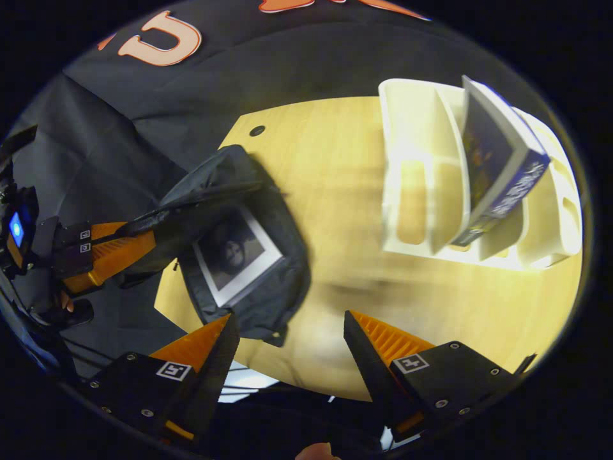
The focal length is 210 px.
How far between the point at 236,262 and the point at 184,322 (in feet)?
0.924

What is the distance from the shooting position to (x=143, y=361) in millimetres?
50

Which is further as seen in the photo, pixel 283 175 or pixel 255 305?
pixel 283 175

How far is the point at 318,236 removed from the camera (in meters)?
0.357

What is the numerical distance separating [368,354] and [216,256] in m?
0.350

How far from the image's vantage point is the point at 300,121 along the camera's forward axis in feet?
1.616

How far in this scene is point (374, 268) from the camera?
0.305 m

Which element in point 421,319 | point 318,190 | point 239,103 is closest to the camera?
point 421,319

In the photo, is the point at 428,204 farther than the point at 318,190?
No

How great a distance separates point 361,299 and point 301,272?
110mm

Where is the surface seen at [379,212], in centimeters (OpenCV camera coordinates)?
(12.4, -3.4, 33.0)

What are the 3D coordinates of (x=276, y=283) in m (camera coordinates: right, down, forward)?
(-0.047, 0.100, 0.323)

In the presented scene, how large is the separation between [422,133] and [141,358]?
1.468 feet

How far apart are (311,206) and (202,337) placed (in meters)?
0.322

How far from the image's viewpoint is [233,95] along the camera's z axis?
1.579 ft

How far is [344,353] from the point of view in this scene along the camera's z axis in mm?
271

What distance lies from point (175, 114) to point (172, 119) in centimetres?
4.1

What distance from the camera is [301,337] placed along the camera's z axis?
0.304 meters

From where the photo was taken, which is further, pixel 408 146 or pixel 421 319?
pixel 408 146

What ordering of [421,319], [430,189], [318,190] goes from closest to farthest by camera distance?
[421,319] < [430,189] < [318,190]

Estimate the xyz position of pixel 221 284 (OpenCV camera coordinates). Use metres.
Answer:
(-0.156, 0.116, 0.345)

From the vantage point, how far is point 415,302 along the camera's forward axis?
264 millimetres

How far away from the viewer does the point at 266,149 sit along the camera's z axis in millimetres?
499
